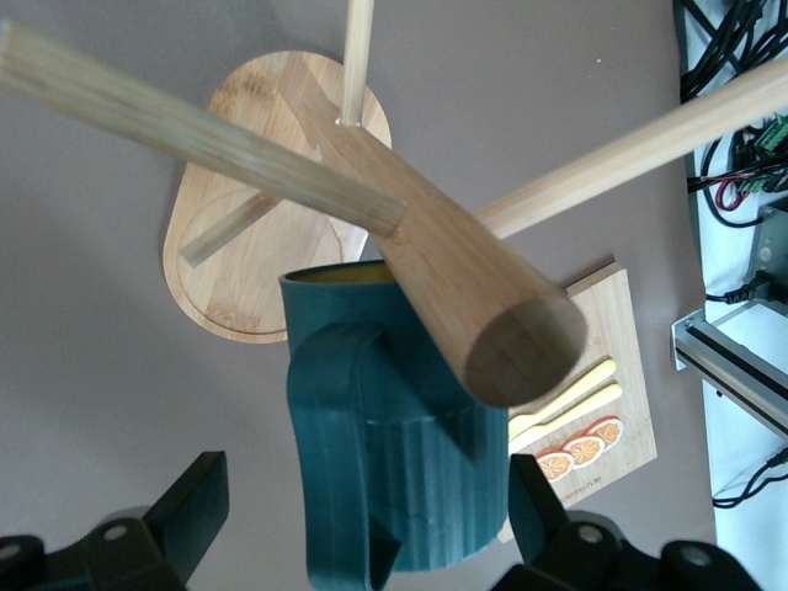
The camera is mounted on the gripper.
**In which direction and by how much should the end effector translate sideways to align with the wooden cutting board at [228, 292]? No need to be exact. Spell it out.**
One hundred eighteen millimetres left

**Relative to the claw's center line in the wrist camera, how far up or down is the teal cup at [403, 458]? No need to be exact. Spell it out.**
Twenty-two millimetres up

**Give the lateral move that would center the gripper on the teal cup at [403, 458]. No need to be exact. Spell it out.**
Twelve millimetres right

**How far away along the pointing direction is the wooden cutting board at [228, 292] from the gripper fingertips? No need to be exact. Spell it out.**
Two hundred one millimetres

